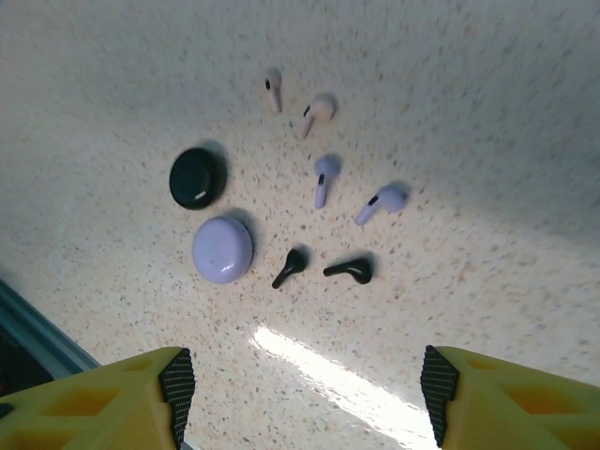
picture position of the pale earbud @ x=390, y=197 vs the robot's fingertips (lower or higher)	Higher.
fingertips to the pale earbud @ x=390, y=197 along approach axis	5.2 in.
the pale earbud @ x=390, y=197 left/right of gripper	Right.
